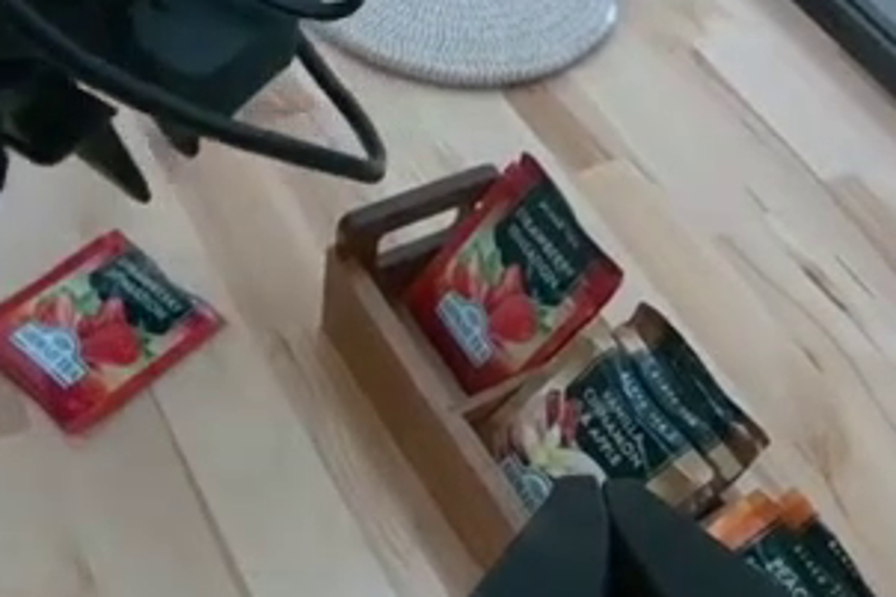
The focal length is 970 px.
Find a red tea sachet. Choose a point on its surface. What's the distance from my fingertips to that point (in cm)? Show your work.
Where the fingertips would meet: pixel (602, 510), depth ~ 10.9 cm
Red tea sachet: pixel (99, 325), depth ~ 37.4 cm
Ahead = object depth - fingertip depth = 37.4 - 10.9 = 26.5 cm
Right of the fingertips ~ -17.0 cm
Down from the fingertips ~ -2.7 cm
Total distance = sqrt(ahead**2 + right**2 + down**2) = sqrt(26.5**2 + (-17.0)**2 + (-2.7)**2) = 31.6 cm
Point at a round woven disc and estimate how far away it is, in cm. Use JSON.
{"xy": [488, 10], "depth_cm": 52.6}
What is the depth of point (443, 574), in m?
0.35
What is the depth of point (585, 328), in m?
0.34
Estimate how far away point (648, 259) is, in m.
0.46
